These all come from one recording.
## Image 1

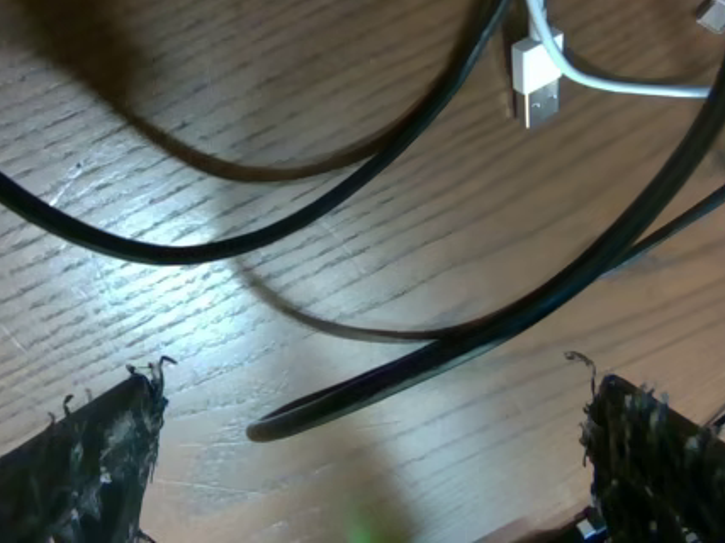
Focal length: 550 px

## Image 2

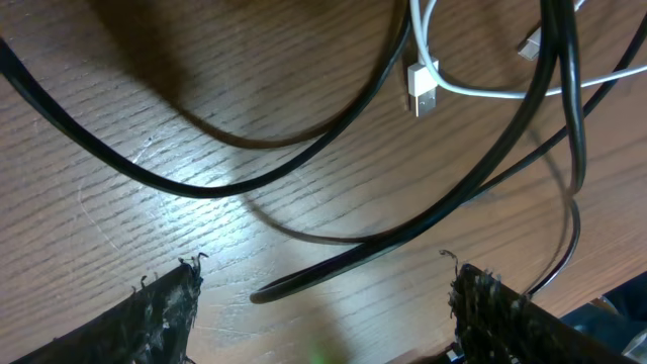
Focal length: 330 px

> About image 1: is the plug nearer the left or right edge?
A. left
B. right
B.
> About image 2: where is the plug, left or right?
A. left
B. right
B.
